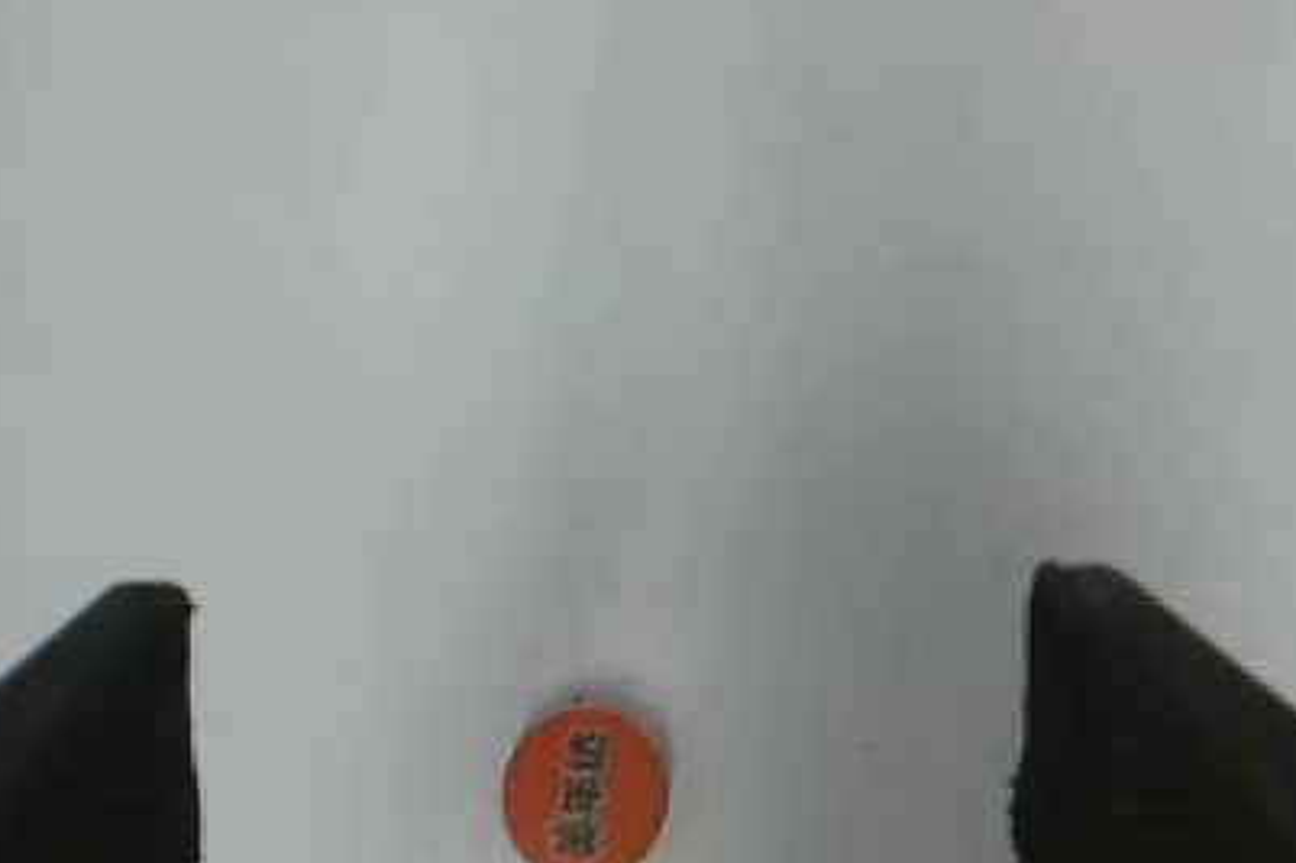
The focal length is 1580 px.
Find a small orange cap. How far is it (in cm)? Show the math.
Position in the image: (589, 783)
Opposite edges: (505, 793), (667, 793)
Apparent size = 667 - 505 = 162 px
True size ≈ 2.7 cm
Depth = focal length × true size / apparent size = 1580 × 2.7 / 162 = 26.3 cm
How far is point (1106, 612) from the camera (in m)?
0.108
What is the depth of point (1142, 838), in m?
0.098
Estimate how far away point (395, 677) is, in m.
0.287
